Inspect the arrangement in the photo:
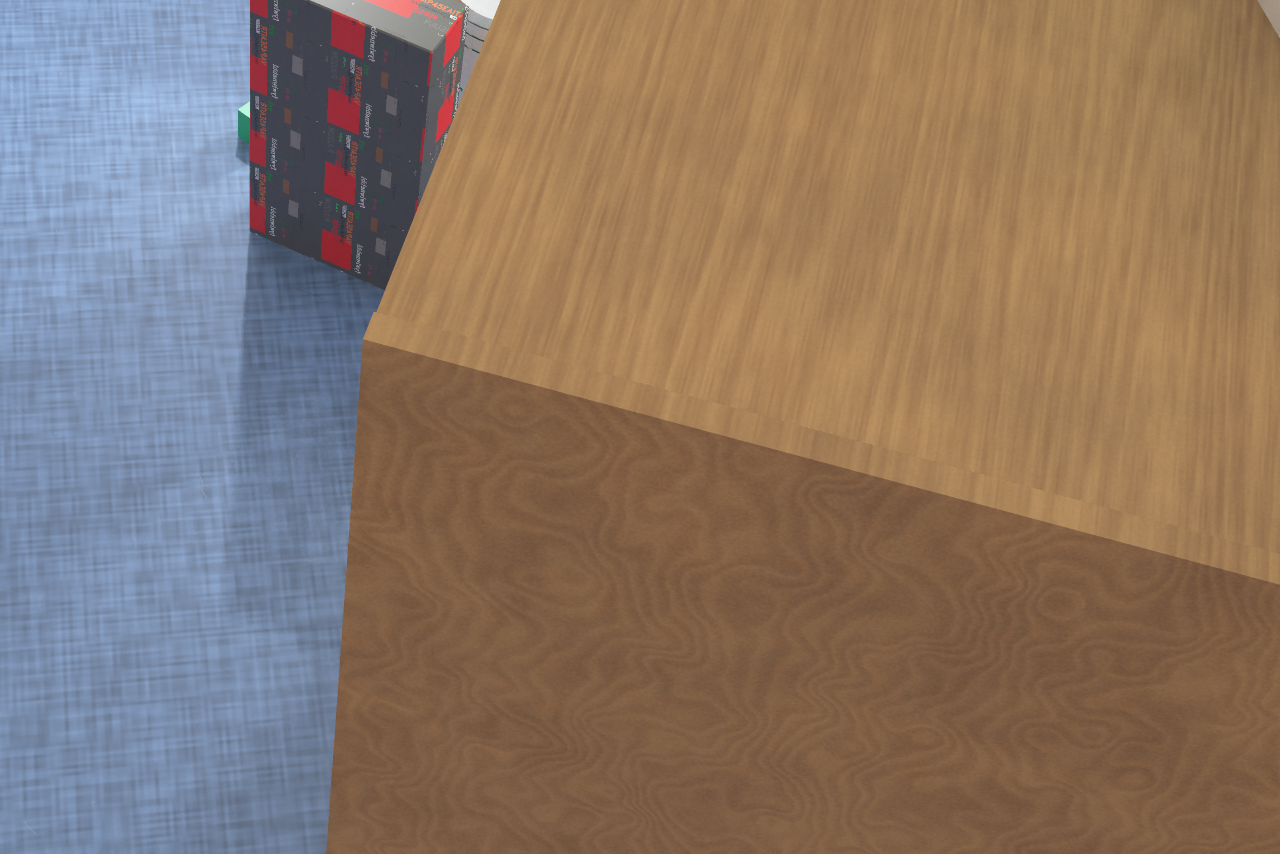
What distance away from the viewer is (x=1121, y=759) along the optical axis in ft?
1.794

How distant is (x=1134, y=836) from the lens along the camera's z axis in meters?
0.575

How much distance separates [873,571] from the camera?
0.506 meters

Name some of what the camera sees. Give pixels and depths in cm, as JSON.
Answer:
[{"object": "box", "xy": [349, 122], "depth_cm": 105.1}]

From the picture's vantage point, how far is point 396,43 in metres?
0.998

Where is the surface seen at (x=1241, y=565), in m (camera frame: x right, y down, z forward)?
(0.137, 0.032, 0.479)

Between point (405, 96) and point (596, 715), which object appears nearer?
point (596, 715)

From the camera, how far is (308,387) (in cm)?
109.2

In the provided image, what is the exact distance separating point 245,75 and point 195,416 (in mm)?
250

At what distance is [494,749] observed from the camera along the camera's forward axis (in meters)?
0.614

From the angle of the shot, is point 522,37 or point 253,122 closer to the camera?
point 522,37

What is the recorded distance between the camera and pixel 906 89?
559mm

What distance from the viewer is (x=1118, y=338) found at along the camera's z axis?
20.32 inches

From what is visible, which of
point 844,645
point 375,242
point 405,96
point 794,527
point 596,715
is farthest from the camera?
point 375,242

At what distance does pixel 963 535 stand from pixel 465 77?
28.39 inches

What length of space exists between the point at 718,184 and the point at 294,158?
601 millimetres

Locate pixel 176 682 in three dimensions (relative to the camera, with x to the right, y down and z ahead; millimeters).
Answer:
(-216, 119, 978)

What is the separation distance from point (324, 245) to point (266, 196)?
0.040 metres
